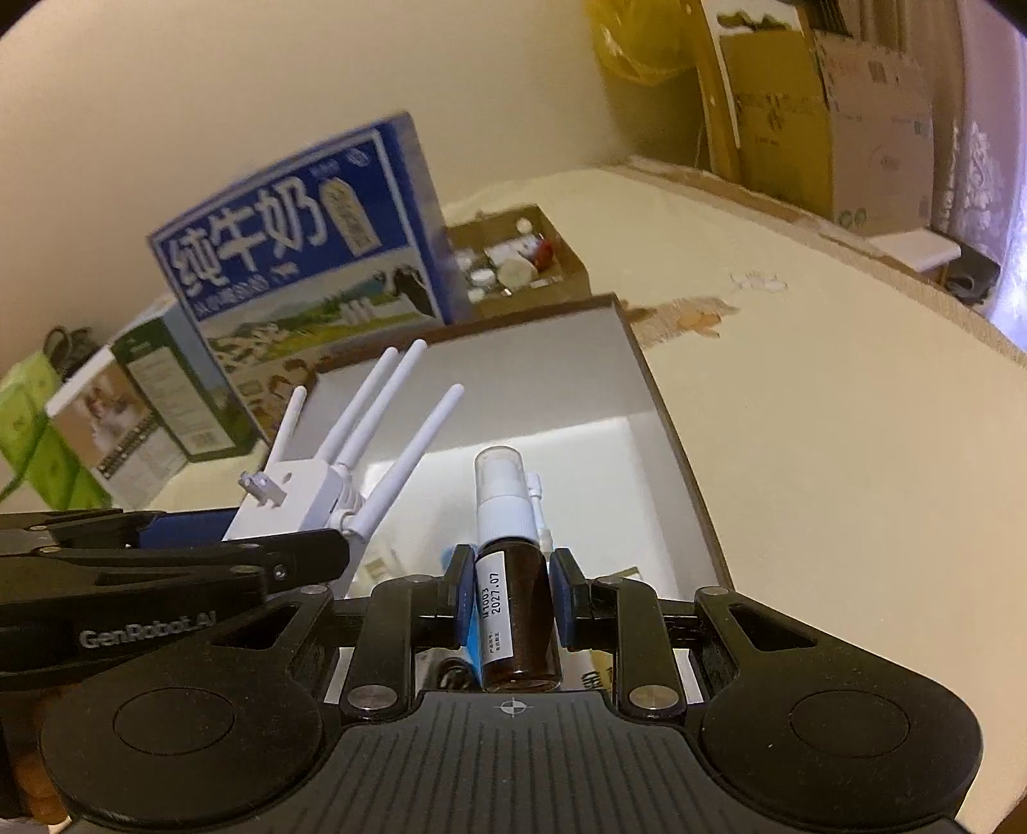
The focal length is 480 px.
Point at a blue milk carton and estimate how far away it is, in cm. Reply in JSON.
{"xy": [322, 253], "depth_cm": 31.0}
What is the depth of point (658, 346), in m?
0.477
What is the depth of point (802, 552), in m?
0.277
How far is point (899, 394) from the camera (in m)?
0.345
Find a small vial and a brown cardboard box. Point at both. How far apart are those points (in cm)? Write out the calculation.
Small vial: pixel (515, 600), depth ≈ 11.6 cm
Brown cardboard box: pixel (836, 117), depth ≈ 51.7 cm
Difference across the image ≈ 79.0 cm
Depth difference = 51.7 - 11.6 = 40.1 cm
Distance = sqrt(difference across the image^2 + depth difference^2) = sqrt(79.0^2 + 40.1^2) = 88.6 cm
